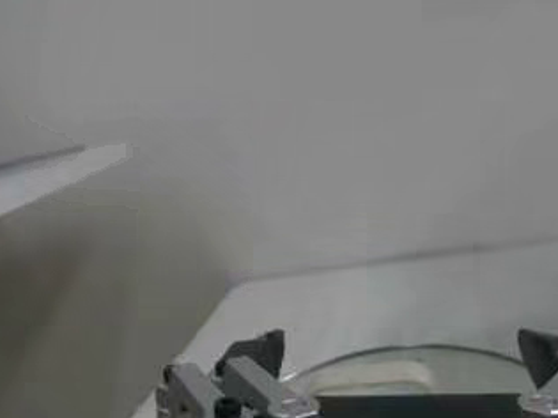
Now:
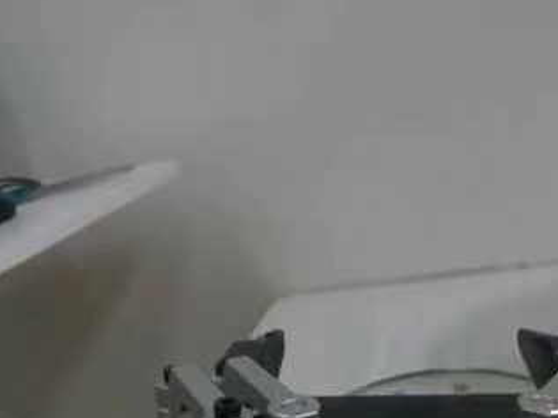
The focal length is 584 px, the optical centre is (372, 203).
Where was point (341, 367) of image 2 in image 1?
[296, 347]
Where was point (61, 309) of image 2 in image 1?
[7, 299]
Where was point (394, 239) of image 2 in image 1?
[351, 223]
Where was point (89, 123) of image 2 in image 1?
[36, 105]
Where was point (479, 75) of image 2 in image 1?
[434, 56]
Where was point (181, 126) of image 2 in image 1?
[133, 108]
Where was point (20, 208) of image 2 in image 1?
out of view
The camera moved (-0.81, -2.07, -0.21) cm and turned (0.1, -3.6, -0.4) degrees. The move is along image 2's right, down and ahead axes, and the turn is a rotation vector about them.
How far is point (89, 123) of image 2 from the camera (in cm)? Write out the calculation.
In image 1: (36, 105)
Lens distortion: small
With the camera's turn undone = (36, 105) rotated by (-0.1, 3.6, 0.4) degrees = (84, 107)
Disparity in y = 107 - 123 = -16 px
Pixels from centre = 107 - 203 = -96 px
Depth = (focal length × move down - pixels from centre × move ahead) / disparity = (584 × (-2.07) - (-96) × (-0.21)) / (-16) = (-1208.88 - 20.16) / (-16) = -1229.04 / (-16) = 76.8 cm
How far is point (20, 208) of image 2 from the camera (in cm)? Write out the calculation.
In image 1: out of view, so can't triangulate
Estimated depth ≈ 53.3 cm
